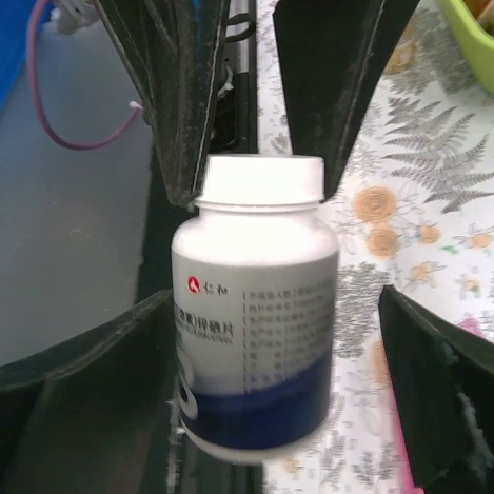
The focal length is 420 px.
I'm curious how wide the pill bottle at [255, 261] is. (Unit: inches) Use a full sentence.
Edge to edge, the pill bottle at [255, 261] spans 1.8 in.
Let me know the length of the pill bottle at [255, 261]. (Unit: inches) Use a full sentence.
The length of the pill bottle at [255, 261] is about 3.4 in.
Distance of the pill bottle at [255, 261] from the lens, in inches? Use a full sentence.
The pill bottle at [255, 261] appears at a camera distance of 4.1 in.
